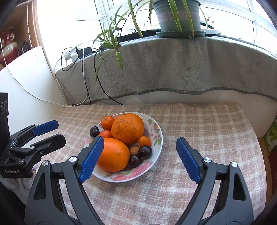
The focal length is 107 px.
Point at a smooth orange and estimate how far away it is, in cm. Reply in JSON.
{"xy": [113, 155], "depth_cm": 15.7}
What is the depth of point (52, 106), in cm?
43.6
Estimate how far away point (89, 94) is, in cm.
42.5
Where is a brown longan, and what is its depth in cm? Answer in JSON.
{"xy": [134, 149], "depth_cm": 19.3}
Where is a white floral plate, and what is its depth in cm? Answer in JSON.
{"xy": [154, 152], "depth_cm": 18.3}
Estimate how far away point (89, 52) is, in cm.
33.1
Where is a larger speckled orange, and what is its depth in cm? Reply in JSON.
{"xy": [127, 129], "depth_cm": 19.9}
